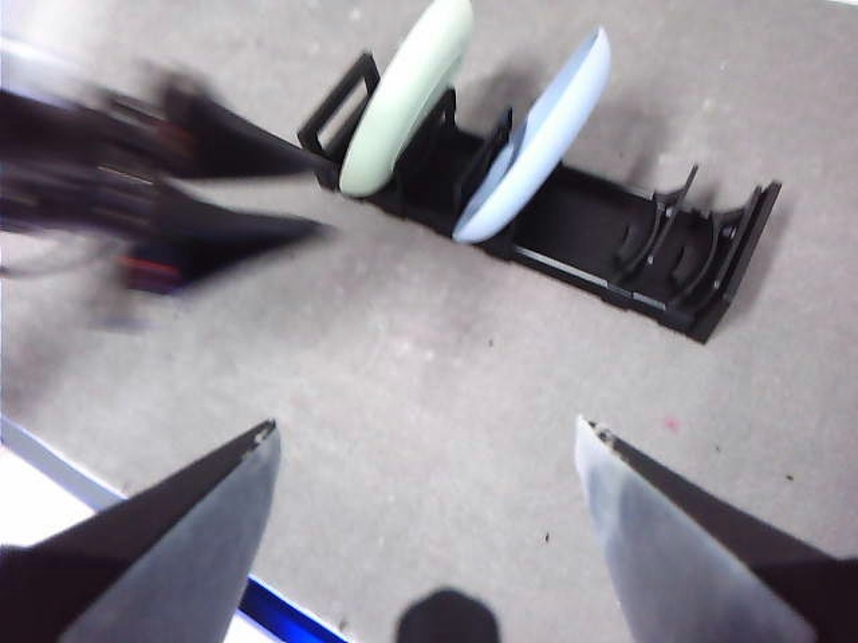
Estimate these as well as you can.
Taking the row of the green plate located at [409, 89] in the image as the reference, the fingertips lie below it.
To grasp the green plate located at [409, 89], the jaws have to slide left.
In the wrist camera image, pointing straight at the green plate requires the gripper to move up.
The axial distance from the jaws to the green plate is 36.0 cm.
